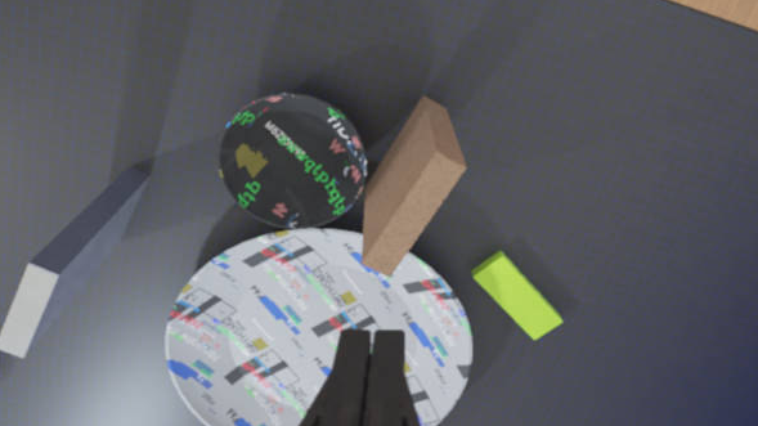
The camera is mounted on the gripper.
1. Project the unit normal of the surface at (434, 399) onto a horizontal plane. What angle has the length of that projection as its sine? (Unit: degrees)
27
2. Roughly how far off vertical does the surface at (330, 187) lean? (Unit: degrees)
47
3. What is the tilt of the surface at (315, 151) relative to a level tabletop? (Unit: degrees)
0
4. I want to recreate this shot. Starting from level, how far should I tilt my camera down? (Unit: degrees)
61
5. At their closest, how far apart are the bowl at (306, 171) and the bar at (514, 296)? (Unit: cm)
14.0
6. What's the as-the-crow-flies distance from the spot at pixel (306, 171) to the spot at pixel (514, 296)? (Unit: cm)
22.3
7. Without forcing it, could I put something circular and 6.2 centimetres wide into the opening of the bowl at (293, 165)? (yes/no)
yes
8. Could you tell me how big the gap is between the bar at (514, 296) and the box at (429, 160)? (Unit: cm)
10.9
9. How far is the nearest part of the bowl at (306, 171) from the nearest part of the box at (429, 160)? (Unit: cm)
0.8
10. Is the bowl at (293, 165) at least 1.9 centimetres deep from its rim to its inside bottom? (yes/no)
yes
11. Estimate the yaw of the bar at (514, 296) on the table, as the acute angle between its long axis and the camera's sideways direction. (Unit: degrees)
49
